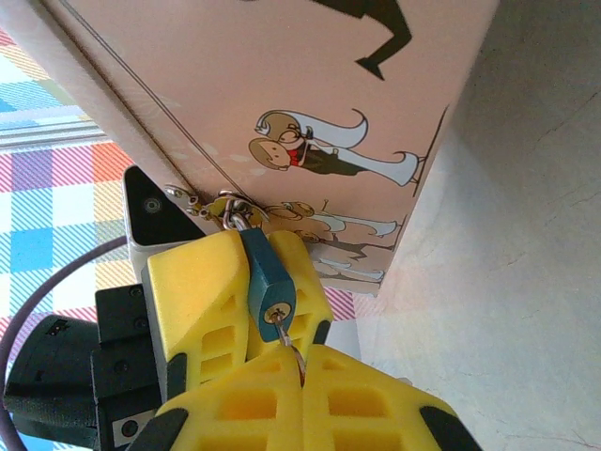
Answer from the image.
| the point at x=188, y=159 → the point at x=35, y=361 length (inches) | 7 |
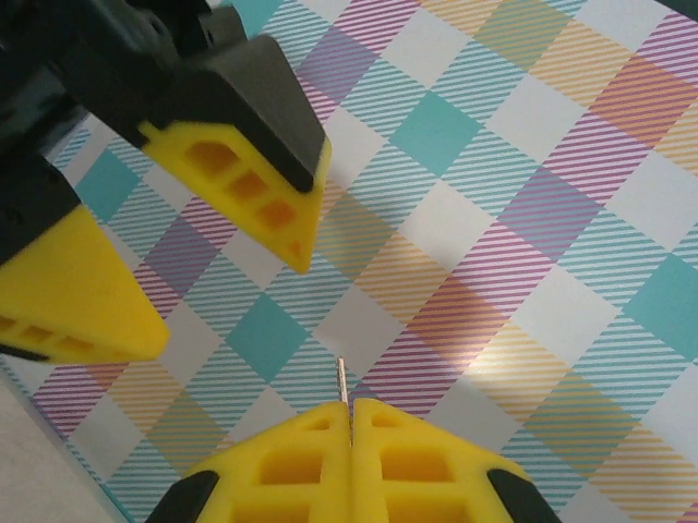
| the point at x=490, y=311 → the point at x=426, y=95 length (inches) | 12 |
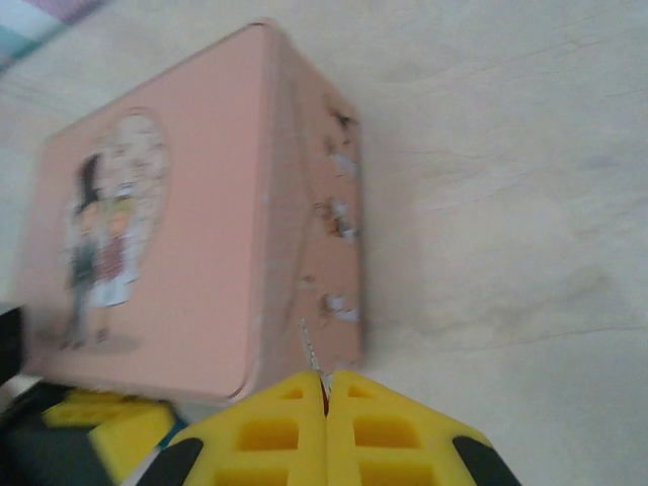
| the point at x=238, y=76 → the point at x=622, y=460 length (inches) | 9 |
